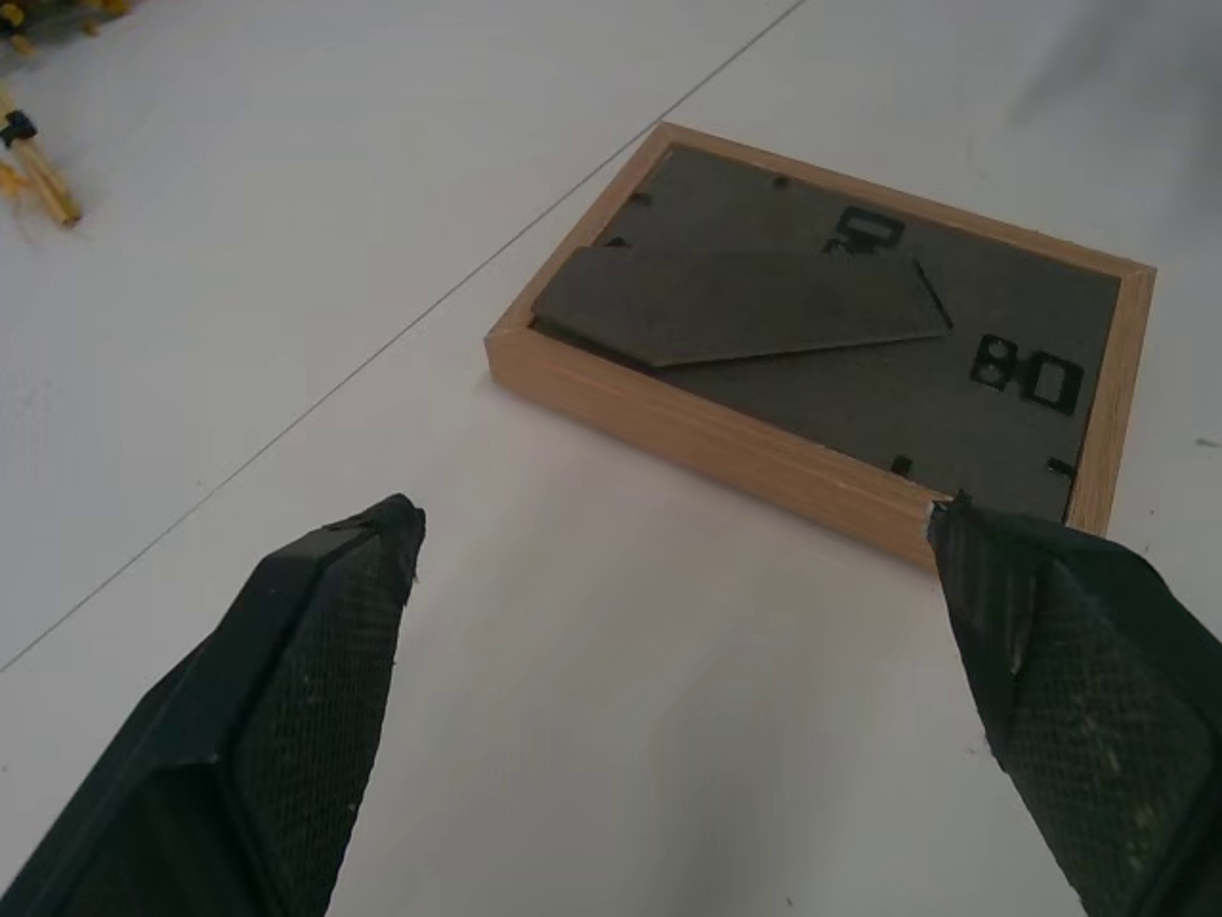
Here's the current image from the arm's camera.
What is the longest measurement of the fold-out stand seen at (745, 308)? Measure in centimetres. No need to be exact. 12 cm, roughly.
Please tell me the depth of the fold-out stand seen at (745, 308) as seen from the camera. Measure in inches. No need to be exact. Maybe 9 in.
